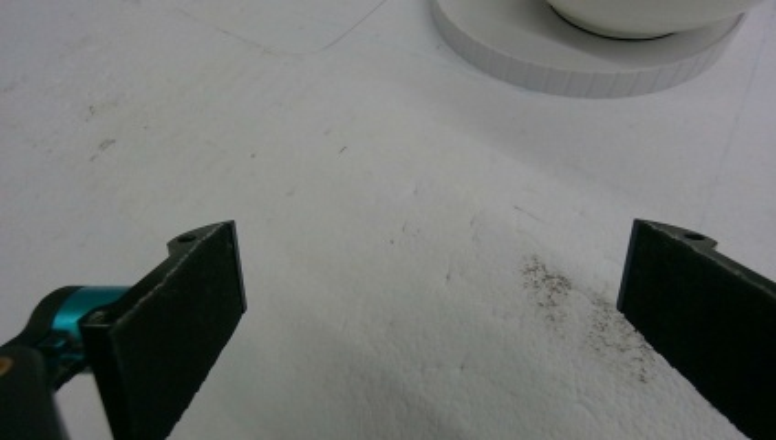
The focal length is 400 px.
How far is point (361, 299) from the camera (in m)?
0.153
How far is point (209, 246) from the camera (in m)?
0.081
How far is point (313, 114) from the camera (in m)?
0.206
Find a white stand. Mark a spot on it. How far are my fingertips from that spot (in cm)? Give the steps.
Where the fingertips would meet: at (419, 242), depth ≈ 11.2 cm
White stand: at (509, 35), depth ≈ 20.6 cm
Forward = object depth − fingertip depth = 20.6 − 11.2 = 9.4 cm
Right of the fingertips ≈ 5.5 cm
Down from the fingertips ≈ -10.2 cm
Distance = √(forward² + right² + down²) = √(9.4² + 5.5² + (-10.2)²) = 14.9 cm
